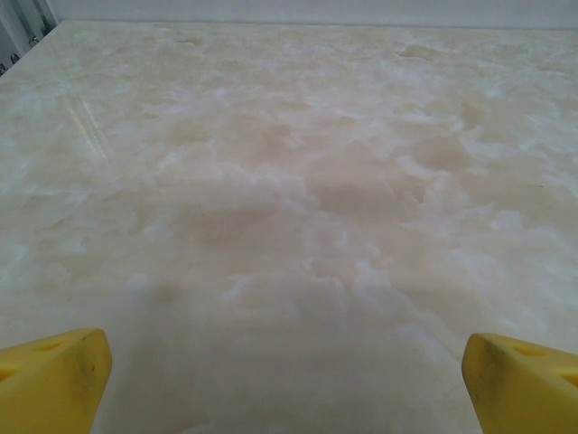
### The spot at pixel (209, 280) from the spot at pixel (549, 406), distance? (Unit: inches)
Approximately 5.4 inches

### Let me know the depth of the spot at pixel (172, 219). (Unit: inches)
Approximately 7.8 inches

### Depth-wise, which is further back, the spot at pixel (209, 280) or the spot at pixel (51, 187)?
The spot at pixel (51, 187)

